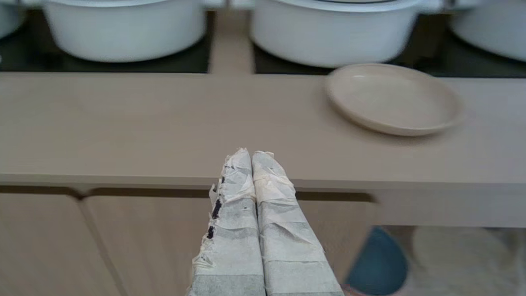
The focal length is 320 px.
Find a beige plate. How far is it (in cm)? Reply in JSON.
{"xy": [395, 100], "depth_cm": 50.7}
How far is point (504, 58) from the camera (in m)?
0.620
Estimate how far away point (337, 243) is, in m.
0.461
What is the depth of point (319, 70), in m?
0.576
